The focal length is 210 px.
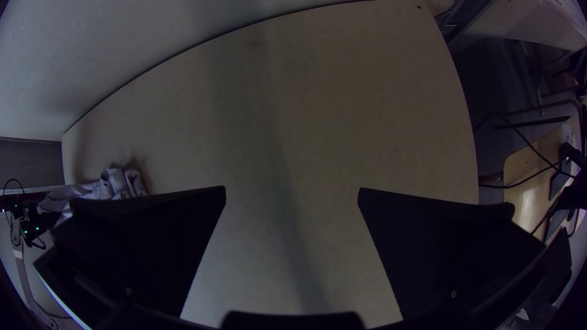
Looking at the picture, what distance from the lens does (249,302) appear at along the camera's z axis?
28.8 cm

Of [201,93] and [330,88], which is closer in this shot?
[330,88]

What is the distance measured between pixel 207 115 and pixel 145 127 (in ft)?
0.497

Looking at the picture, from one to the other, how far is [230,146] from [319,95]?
147 mm

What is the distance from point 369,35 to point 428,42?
0.104 metres

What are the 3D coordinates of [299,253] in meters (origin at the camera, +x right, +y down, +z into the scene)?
(0.011, 0.170, 0.279)

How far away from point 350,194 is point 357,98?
13.1 centimetres

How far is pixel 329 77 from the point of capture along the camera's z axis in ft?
0.925

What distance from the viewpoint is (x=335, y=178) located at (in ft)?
0.905

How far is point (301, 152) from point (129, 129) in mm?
361

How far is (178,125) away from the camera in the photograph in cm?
31.9

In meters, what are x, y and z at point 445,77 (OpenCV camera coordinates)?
(0.237, -0.096, 0.251)

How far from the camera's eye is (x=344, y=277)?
0.873 ft

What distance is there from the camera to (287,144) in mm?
288

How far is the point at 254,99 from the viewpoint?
29.8cm

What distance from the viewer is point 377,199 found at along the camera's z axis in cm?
8.6

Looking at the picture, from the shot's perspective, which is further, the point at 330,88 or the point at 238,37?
the point at 238,37

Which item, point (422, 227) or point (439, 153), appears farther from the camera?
point (439, 153)

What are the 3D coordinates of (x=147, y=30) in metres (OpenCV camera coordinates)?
(-0.241, -0.181, 0.253)

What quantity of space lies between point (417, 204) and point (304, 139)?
0.226m

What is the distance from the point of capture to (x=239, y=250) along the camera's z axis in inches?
11.56
